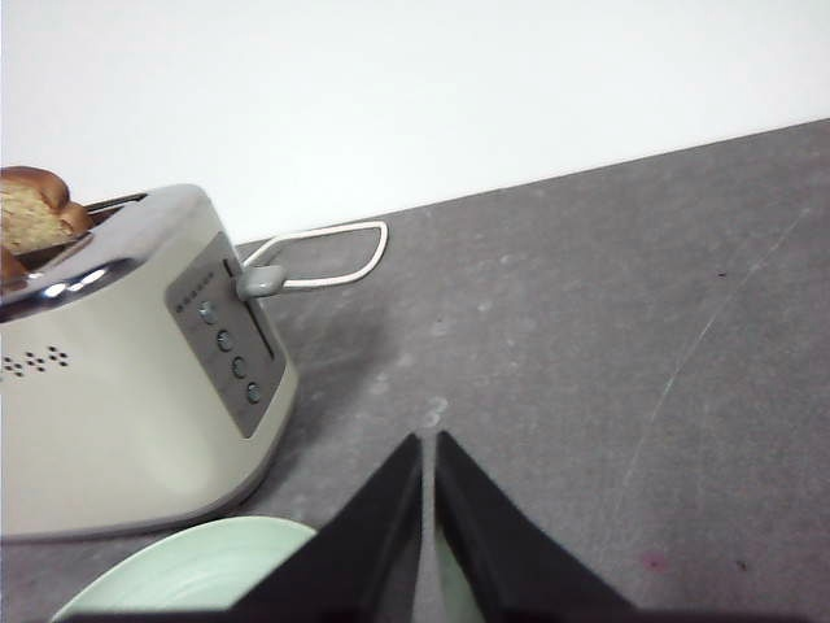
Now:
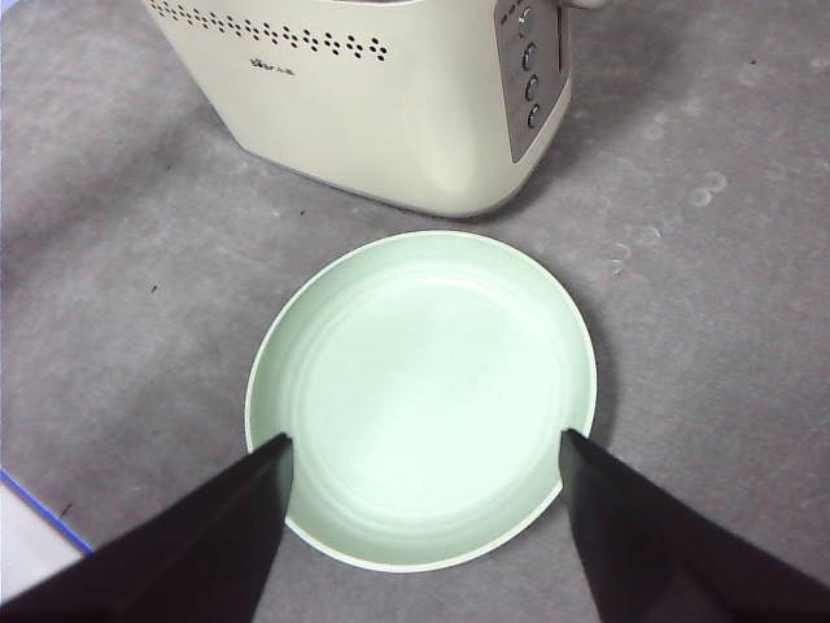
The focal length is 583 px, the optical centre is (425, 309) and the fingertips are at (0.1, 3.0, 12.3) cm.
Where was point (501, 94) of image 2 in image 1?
[201, 372]
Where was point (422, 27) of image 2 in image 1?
[94, 325]
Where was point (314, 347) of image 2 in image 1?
out of view
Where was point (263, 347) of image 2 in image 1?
out of view
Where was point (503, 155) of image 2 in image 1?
[230, 433]
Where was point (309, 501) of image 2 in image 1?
out of view
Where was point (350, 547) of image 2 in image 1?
out of view
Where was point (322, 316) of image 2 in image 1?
out of view
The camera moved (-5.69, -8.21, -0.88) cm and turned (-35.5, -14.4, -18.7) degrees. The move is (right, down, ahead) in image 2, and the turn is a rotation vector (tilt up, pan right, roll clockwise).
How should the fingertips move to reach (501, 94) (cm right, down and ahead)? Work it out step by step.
Same point in image 1: (201, 372)
Lens distortion: small
Corrected for the turn = (201, 372) rotated by (35.5, 14.4, 18.7) degrees = (391, -69)
Disparity in y = -69 - 94 = -163 px
Pixels from centre = -69 - 309 = -378 px
Depth = (focal length · move down - pixels from centre · move ahead) / disparity = (583 · (-8.21) - (-378) · (-0.88)) / (-163) = (-4786.43 - 332.64) / (-163) = -5119.07 / (-163) = 31.4 cm
Right of the camera = (x - centre x) · depth / focal length = (501 - 425) · 31.4 / 583 = 4.1 cm
Down from the camera = (y - centre y) · depth / focal length = (94 - 309) · 31.4 / 583 = -11.6 cm
From the fingertips = (right, down, depth) - fingertips = (4.1, -11.6, 31.4) - (0.1, 3.0, 12.3) = (4.0, -14.6, 19.1) cm
Would closing now pinch that exact spot? no
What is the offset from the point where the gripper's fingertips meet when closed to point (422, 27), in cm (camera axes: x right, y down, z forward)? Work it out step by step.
Same point in image 1: (94, 325)
Lens distortion: small
Corrected for the turn = (94, 325) rotated by (35.5, 14.4, 18.7) degrees = (291, -165)
Disparity in y = -165 - 27 = -192 px
Pixels from centre = -165 - 309 = -474 px
Depth = (focal length · move down - pixels from centre · move ahead) / disparity = (583 · (-8.21) - (-474) · (-0.88)) / (-192) = (-4786.43 - 417.12) / (-192) = -5203.55 / (-192) = 27.1 cm
Right of the camera = (x - centre x) · depth / focal length = (422 - 425) · 27.1 / 583 = -0.1 cm
Down from the camera = (y - centre y) · depth / focal length = (27 - 309) · 27.1 / 583 = -13.1 cm
From the fingertips = (right, down, depth) - fingertips = (-0.1, -13.1, 27.1) - (0.1, 3.0, 12.3) = (-0.2, -16.1, 14.8) cm
Would closing now pinch that exact spot? no
